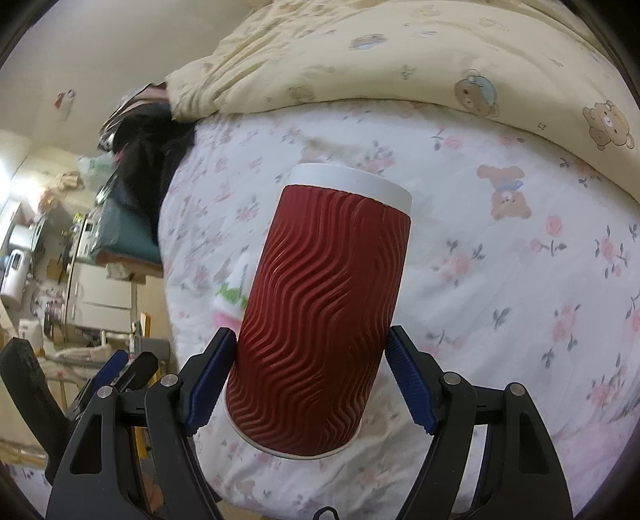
Camera-to-spot at 413,215 range?
A: 240 millimeters
B: 113 millimeters
C: 1081 millimeters
D: 510 millimeters
A: 240 millimeters
Camera-to-spot at 256,300 range?
A: 245 millimeters
B: 100 millimeters
C: 157 millimeters
B: 100 millimeters
Camera-to-spot at 457,144 range?
A: 100 millimeters
B: 433 millimeters
C: 209 millimeters
C: 209 millimeters
Camera-to-spot at 315,396 range?
A: 83 millimeters
B: 21 millimeters
C: 11 millimeters
D: 42 millimeters
A: 83 millimeters
Camera-to-spot at 166,123 range?
A: 1292 millimeters
B: 820 millimeters
C: 3206 millimeters
D: 2035 millimeters
B: 820 millimeters
Camera-to-spot at 209,159 range?
A: 551 millimeters
B: 995 millimeters
A: 551 millimeters
